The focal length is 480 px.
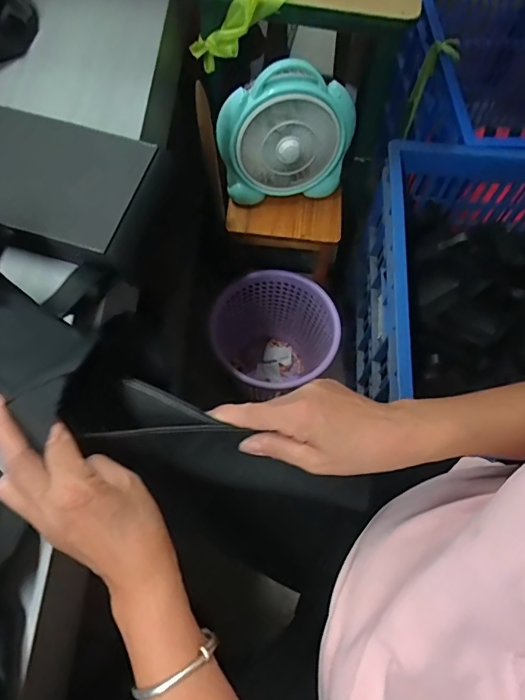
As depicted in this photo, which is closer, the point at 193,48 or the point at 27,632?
the point at 27,632

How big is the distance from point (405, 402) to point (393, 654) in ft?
0.57

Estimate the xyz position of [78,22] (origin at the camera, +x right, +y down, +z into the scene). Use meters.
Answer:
(-0.259, -0.462, 0.672)

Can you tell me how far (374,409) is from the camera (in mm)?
359

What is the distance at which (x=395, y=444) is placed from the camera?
356 millimetres

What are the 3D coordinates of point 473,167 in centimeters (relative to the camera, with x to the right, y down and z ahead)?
(43.1, -37.3, 97.6)

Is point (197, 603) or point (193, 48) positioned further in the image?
point (193, 48)

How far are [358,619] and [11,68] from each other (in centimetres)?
75.5

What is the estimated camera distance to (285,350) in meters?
1.25

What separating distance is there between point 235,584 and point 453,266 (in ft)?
2.25

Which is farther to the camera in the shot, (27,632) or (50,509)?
(27,632)

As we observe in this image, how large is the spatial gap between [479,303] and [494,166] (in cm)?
29.3

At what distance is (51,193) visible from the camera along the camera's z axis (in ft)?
1.69

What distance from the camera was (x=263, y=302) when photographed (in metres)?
1.11

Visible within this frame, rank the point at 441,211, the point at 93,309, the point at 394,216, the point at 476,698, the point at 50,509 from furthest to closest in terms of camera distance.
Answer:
the point at 441,211
the point at 394,216
the point at 93,309
the point at 50,509
the point at 476,698

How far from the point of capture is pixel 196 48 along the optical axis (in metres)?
0.79

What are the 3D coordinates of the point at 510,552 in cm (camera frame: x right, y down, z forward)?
(13.8, 11.2, 26.4)

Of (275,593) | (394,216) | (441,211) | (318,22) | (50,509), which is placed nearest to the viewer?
(50,509)

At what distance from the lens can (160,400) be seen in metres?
0.40

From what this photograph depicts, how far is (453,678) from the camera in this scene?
261mm

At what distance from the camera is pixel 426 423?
357 mm

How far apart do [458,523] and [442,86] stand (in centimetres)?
99.8

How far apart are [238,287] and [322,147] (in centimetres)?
34.2
